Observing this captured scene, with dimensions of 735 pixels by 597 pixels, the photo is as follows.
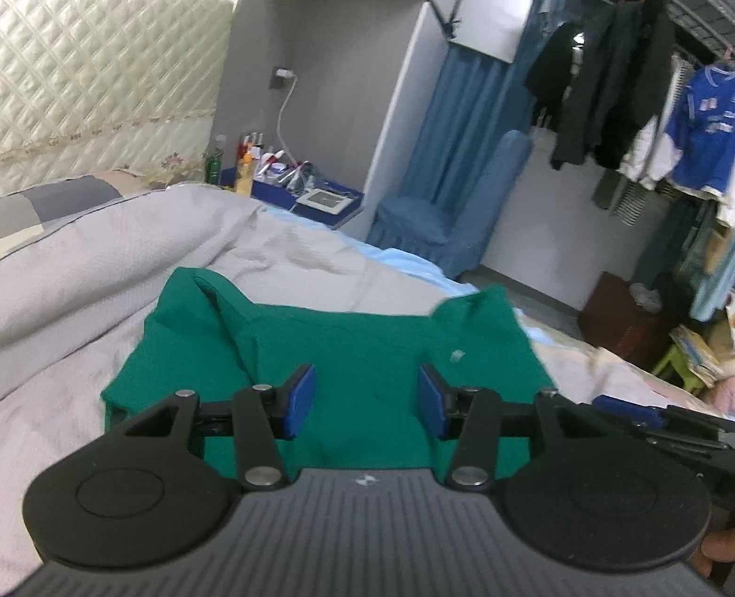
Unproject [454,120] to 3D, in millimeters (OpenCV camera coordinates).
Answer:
(478, -975, 1699)

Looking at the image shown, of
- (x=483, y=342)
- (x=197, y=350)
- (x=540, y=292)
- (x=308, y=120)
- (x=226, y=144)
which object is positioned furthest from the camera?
(x=540, y=292)

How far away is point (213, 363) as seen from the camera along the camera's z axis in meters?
0.327

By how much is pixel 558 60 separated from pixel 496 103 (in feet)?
1.552

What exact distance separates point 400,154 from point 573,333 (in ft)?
4.816

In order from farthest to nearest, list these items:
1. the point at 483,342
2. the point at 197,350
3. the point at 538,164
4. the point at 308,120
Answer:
the point at 538,164, the point at 308,120, the point at 483,342, the point at 197,350

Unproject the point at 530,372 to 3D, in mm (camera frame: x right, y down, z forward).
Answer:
(209, 96, 408)

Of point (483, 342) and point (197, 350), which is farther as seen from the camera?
point (483, 342)

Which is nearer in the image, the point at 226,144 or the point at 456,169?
the point at 226,144

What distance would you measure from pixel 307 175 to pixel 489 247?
52.27 inches

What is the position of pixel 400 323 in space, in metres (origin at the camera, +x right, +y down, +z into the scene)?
(0.045, 0.035, 0.476)

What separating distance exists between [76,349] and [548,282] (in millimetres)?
2312

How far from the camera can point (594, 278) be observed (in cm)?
192.6

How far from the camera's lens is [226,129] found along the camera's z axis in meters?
0.968

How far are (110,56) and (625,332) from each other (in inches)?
88.70

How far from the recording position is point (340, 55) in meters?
1.027

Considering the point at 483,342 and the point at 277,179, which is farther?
the point at 277,179

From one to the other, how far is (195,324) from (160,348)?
5.6cm

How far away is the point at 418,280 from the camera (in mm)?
637

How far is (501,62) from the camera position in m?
1.441

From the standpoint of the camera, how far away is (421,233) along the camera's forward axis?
55.31 inches

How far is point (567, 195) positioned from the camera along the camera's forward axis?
68.58 inches

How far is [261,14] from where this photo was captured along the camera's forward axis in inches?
31.03
